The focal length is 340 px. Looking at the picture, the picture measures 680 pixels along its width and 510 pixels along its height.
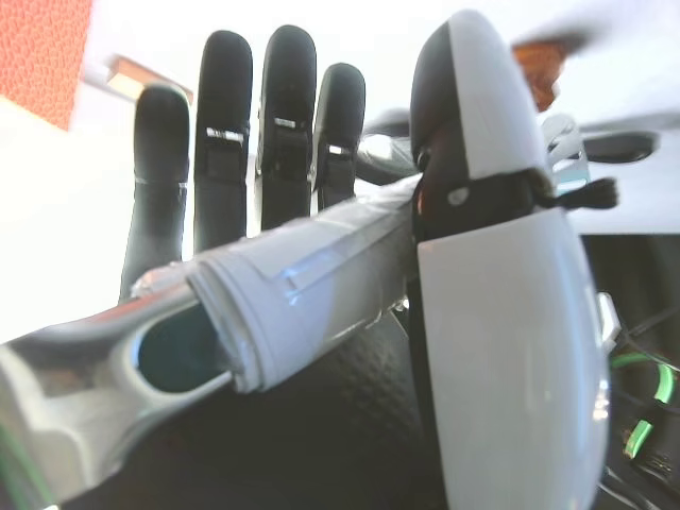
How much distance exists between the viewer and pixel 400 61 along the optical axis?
226mm

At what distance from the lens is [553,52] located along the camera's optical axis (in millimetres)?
188

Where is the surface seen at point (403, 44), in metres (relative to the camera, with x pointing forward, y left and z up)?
(0.210, -0.039, 0.146)

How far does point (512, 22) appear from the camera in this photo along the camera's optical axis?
178 millimetres

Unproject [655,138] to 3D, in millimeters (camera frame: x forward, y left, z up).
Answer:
(243, -240, 104)

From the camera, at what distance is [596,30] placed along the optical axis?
172 millimetres

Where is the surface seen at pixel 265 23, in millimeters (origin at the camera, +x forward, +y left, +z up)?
(210, 49, 160)

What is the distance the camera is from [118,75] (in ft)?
0.86

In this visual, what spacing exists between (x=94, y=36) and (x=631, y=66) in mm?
364

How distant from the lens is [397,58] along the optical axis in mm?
225

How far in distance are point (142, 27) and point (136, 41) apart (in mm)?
22

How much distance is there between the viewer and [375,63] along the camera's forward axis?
0.23 metres

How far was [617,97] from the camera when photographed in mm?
220

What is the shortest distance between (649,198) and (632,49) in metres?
0.28

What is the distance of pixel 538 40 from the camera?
0.19 m
